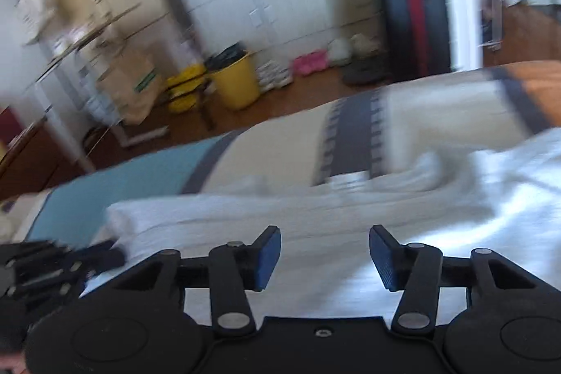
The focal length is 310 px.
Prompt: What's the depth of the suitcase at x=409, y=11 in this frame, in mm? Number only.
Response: 738

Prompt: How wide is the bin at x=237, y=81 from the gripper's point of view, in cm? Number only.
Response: 20.1

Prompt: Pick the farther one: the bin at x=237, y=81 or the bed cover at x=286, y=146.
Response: bin

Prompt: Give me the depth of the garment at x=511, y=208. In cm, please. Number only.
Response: 17.1

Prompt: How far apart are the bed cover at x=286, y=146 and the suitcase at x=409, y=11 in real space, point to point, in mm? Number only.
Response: 641

